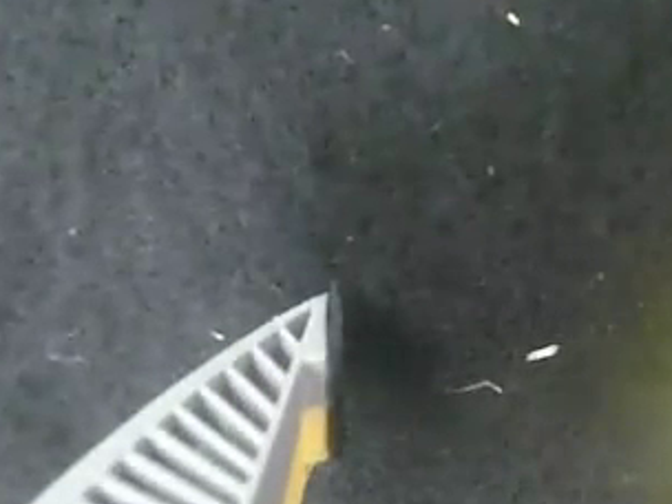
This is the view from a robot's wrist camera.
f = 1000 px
Input: Range to pixel (219, 213)? [inches] Digits only.
Output: 5.1
Input: Depth estimate for pixel (659, 368), please. [inches] Digits only.
Output: 5.0
Input: Pixel (586, 348): less than 6 inches from camera? Return a boolean.
Output: True
Input: how far pixel (586, 348) from pixel (659, 368)
[inches] Digits only.
Output: 0.4
Input: Which is nearer in depth, pixel (153, 445) or pixel (611, 301)?
Output: pixel (153, 445)
Input: For this image, determine the depth of pixel (383, 65). [inches] Digits only.
Output: 4.9
Input: Let me know the depth of pixel (648, 228). [inches] Digits only.
Output: 4.9
